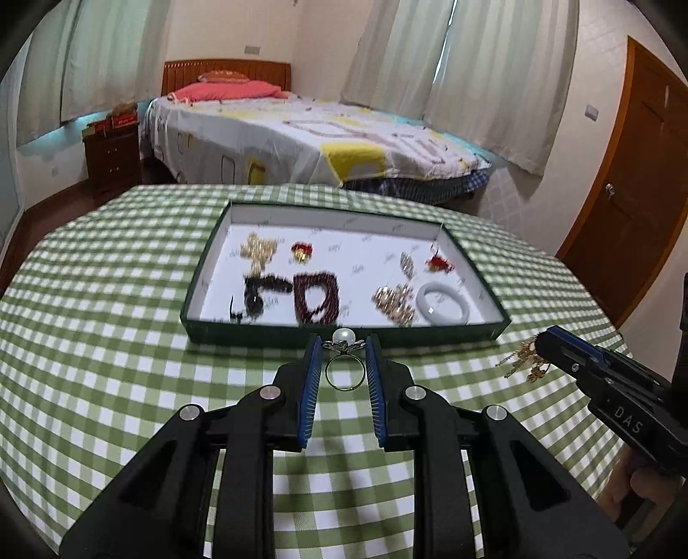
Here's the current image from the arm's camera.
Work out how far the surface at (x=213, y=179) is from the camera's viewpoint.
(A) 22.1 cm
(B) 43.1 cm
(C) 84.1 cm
C
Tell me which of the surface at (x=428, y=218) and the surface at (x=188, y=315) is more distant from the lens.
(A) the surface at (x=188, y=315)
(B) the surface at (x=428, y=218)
B
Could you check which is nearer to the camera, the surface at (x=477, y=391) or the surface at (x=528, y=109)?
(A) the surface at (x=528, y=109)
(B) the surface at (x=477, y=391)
B
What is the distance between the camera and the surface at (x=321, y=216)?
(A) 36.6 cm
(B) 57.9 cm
A
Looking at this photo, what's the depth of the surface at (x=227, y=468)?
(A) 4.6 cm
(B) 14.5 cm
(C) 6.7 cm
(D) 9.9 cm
A
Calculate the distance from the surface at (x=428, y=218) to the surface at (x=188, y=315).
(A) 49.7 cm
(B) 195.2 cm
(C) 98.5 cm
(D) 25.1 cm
A
